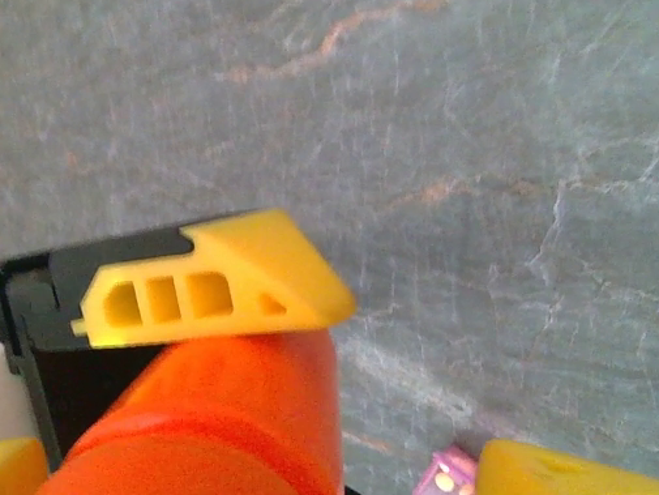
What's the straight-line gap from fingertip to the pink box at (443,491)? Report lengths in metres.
0.246 metres
